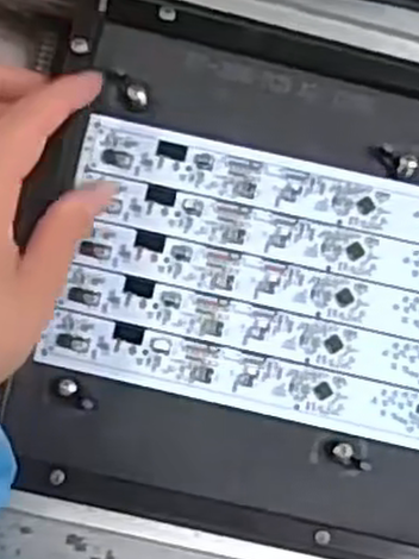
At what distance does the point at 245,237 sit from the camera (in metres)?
0.41

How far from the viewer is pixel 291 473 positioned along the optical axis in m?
0.40

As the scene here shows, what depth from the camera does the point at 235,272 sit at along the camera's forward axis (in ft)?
1.34

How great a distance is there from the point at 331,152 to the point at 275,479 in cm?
15.9

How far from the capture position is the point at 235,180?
0.42 m

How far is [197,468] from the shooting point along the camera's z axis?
1.334 ft

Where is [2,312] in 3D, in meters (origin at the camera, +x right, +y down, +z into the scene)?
(-0.083, 0.014, 0.364)

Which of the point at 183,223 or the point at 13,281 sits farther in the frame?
the point at 183,223

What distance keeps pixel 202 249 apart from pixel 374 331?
0.291ft

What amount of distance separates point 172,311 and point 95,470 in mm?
82

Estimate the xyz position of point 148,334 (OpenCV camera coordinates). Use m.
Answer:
(-0.028, 0.027, 0.411)

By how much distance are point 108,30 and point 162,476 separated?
8.31 inches

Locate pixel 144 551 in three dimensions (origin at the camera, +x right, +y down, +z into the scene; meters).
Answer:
(-0.030, 0.125, 0.391)

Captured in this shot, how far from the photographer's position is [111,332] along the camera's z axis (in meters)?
0.41

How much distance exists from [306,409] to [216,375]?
0.148 feet

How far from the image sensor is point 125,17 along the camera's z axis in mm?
428

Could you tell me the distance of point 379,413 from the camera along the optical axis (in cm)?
39.2

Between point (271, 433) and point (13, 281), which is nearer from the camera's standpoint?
point (13, 281)

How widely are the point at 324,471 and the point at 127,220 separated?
0.15 m

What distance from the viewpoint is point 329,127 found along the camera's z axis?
42.3 cm
